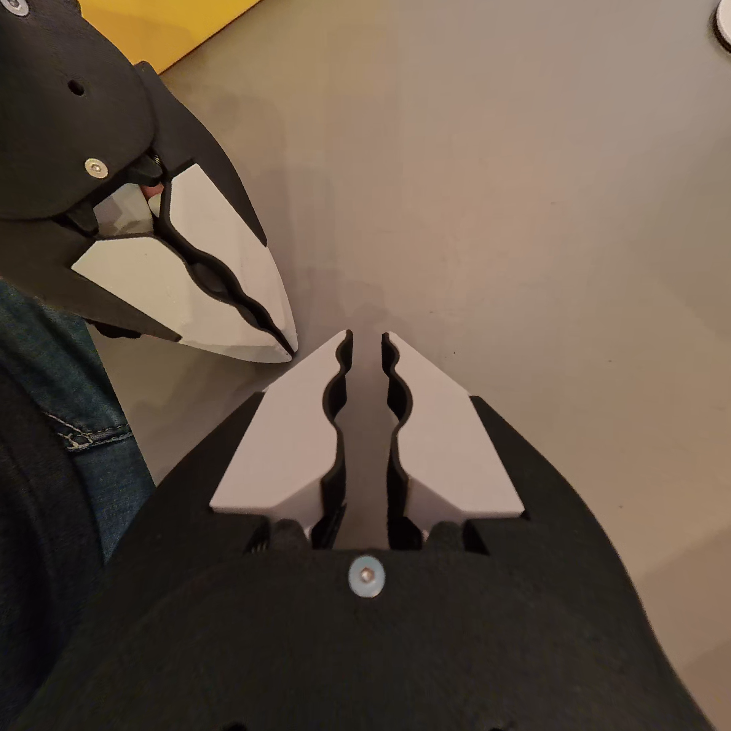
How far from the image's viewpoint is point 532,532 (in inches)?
2.35

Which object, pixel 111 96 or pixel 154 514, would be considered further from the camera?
pixel 111 96

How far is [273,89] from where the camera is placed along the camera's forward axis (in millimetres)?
210

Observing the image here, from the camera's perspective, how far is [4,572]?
0.159 m

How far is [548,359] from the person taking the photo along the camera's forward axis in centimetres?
15.9

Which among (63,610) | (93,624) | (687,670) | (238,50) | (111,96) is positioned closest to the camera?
(93,624)

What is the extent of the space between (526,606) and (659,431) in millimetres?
154

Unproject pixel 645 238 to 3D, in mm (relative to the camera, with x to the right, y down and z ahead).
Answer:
(148, -68, 163)

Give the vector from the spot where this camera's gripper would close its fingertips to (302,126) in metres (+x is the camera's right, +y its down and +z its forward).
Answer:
(-0.042, -0.143, 0.050)

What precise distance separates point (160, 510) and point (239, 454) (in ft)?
0.060

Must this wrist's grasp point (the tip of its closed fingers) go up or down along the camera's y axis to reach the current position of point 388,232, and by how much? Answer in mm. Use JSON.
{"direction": "up", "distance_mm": 64}

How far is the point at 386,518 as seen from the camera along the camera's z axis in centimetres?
15.6

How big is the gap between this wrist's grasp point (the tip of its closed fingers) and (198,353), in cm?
10.6

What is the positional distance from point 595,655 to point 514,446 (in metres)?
0.042

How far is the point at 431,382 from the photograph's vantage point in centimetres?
10.0

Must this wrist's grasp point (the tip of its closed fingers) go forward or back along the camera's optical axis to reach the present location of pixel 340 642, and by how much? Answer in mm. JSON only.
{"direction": "back", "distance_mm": 110}

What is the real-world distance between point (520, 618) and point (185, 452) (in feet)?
0.597

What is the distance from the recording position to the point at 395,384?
10.3cm

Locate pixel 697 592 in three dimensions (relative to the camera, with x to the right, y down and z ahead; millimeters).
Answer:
(146, 100, 134)

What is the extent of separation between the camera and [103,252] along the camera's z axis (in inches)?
4.29

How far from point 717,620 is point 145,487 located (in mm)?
310

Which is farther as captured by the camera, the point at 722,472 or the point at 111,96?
the point at 722,472

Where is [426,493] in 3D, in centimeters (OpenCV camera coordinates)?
(1.3, 2.8, 6.7)

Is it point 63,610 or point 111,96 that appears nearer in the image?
point 111,96

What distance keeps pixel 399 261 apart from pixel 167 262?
4.54 inches

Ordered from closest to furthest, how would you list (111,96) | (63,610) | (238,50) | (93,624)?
(93,624), (111,96), (63,610), (238,50)

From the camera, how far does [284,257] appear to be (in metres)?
0.189
